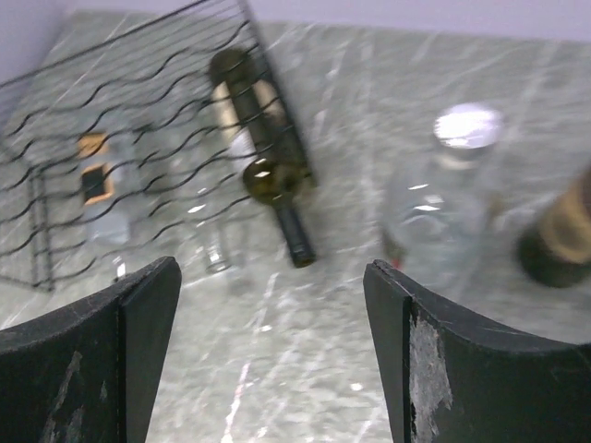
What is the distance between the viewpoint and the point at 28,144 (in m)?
0.608

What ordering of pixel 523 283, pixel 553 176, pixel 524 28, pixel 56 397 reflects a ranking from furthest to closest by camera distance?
pixel 524 28 → pixel 553 176 → pixel 523 283 → pixel 56 397

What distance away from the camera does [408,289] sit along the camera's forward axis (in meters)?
0.110

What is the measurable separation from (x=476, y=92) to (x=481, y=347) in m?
0.525

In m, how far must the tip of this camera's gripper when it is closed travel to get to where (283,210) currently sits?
0.283

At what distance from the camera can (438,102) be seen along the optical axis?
1.697ft

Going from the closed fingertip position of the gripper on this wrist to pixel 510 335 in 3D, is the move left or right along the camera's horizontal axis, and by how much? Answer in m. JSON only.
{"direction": "right", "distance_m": 0.050}

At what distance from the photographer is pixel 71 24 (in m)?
0.703

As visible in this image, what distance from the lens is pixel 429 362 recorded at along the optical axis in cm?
8.5

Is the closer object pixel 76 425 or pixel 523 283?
pixel 76 425

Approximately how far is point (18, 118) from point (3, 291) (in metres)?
0.295

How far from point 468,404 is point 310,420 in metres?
0.376

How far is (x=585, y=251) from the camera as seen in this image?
31.6 cm

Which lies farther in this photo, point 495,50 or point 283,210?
point 495,50

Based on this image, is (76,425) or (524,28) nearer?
(76,425)

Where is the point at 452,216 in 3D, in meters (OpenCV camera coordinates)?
(0.121, -0.004, 0.310)

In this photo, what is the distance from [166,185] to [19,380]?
0.498 meters

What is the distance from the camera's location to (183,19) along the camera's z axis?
0.656 metres

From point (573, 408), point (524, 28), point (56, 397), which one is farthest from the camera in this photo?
point (524, 28)

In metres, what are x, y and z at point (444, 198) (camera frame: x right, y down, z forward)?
(0.112, -0.017, 0.303)

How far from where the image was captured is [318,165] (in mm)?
511

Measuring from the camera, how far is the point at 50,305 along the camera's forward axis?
49.6cm

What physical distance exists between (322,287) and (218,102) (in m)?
0.252

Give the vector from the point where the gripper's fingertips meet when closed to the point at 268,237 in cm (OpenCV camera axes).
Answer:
(-2.4, 0.1, 33.5)

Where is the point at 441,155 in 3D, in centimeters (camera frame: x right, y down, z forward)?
(9.3, -4.2, 25.5)

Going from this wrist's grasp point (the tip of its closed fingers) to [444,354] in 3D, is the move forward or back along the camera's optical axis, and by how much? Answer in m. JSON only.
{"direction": "back", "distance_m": 0.073}

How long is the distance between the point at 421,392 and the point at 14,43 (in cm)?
81.7
